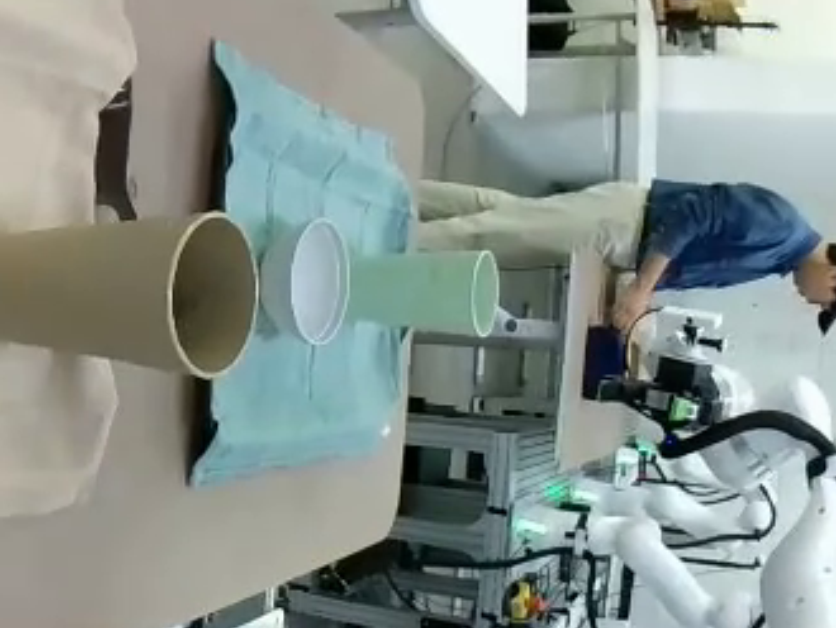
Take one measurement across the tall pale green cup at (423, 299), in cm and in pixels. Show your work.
Actual size ~ 7.6 cm
Edges: (423, 254), (423, 330)
Size in pixels = 330 - 254 = 76 px
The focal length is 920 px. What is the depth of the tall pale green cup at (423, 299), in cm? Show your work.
Distance = focal length * actual size / size in pixels = 920 * 7.6 / 76 = 92.0 cm
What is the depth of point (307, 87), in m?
0.88
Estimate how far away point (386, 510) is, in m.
1.17
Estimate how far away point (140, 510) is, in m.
0.71
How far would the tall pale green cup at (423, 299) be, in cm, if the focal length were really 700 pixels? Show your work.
Distance = focal length * actual size / size in pixels = 700 * 7.6 / 76 = 70.0 cm
